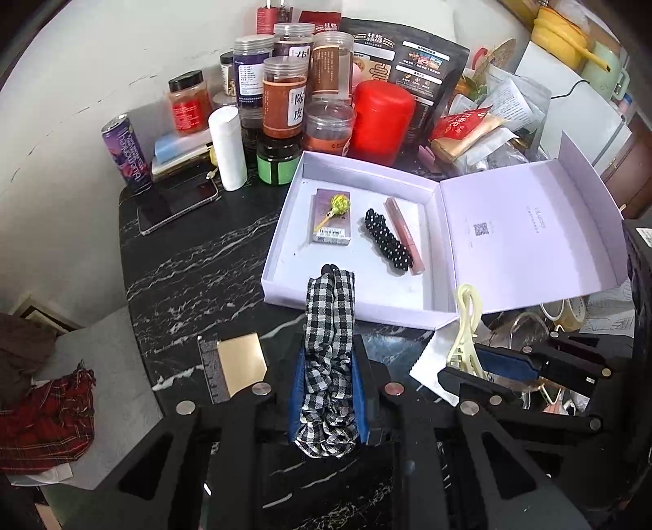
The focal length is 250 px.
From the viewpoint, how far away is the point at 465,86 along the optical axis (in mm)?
432

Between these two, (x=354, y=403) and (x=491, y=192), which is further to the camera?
(x=491, y=192)

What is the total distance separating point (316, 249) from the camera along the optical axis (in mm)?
329

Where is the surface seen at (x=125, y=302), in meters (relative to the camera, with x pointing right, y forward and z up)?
(-0.630, 0.603, -0.085)

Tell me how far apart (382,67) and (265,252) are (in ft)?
1.284

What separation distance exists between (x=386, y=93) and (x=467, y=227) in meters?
0.232

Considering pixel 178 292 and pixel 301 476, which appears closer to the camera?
pixel 301 476

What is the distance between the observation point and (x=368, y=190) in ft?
1.280

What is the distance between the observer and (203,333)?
0.267m

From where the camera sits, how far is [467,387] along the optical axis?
0.116m

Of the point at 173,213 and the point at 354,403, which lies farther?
the point at 173,213

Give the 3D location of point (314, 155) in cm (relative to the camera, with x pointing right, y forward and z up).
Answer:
(-1.5, 34.5, 17.9)

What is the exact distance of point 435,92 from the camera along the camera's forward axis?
1.074 ft

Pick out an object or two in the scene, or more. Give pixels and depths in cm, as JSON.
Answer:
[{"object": "card pack", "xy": [331, 220], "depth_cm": 33.3}, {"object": "dotted scrunchie", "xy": [387, 241], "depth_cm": 32.4}, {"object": "table", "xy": [183, 261], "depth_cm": 30.4}, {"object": "box", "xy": [285, 261], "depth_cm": 31.6}, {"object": "checked scrunchie", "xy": [330, 322], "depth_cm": 10.7}]

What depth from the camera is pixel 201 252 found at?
31.2 centimetres

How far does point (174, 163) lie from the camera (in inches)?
13.87

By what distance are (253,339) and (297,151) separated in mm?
267

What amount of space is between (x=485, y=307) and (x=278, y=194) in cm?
32.7
